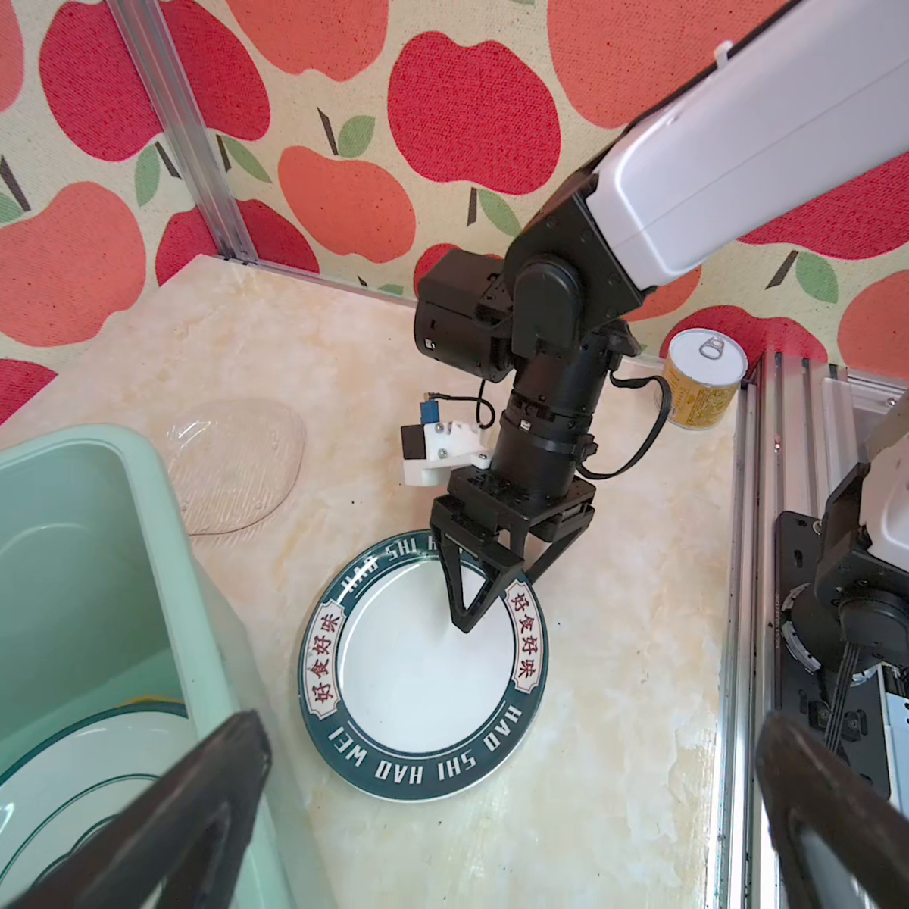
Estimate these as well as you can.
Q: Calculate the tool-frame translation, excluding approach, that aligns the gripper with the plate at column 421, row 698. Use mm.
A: Shift 60 millimeters left and 233 millimeters down.
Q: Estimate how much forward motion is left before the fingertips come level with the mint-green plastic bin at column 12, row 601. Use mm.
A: 165 millimeters.
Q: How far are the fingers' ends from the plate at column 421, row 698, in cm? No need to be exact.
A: 31 centimeters.
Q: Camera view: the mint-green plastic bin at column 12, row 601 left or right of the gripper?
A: Easy: left.
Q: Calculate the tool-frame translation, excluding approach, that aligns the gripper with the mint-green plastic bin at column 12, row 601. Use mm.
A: Move 282 millimeters left and 118 millimeters down.
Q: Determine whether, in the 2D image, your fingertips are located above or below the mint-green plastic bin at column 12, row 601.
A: The fingertips appear below the mint-green plastic bin at column 12, row 601 in the 2D image.
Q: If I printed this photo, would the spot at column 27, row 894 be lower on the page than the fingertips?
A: Yes.
